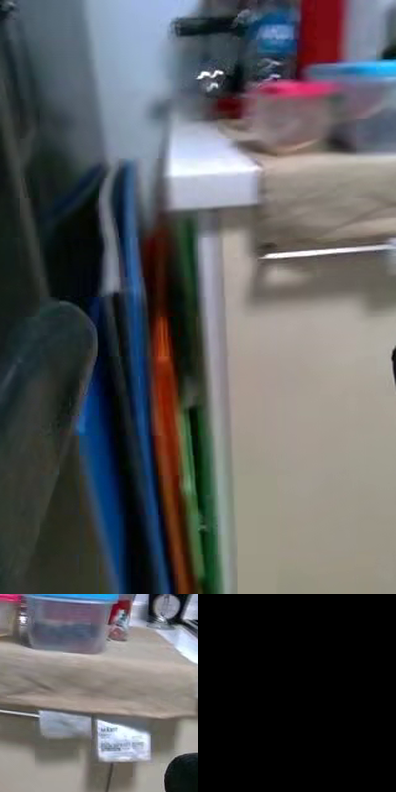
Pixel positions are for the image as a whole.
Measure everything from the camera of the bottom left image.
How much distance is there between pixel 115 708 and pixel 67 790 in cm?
17.5

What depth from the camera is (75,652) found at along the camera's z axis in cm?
50.9

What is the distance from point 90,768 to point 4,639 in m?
0.24

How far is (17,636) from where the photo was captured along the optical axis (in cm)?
53.2

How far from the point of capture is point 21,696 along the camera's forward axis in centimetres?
50.0

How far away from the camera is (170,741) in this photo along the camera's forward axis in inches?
21.46

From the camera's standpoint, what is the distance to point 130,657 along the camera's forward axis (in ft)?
1.73

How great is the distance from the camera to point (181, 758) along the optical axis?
101 millimetres

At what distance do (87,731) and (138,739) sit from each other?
0.238ft

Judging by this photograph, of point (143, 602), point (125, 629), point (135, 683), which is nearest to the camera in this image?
point (135, 683)

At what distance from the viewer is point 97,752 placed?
510 mm

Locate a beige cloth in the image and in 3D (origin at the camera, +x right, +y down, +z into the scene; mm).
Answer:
(74, 670), at (-35, -31, 493)

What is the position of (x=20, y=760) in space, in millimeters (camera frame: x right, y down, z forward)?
(-127, 108, 557)

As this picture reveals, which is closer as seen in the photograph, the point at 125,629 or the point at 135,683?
the point at 135,683

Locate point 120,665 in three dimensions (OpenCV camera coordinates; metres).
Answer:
(0.027, -0.037, 0.496)

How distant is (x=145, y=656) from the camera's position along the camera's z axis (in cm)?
54.4

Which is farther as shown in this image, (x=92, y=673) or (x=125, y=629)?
(x=125, y=629)

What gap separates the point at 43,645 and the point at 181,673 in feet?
0.61
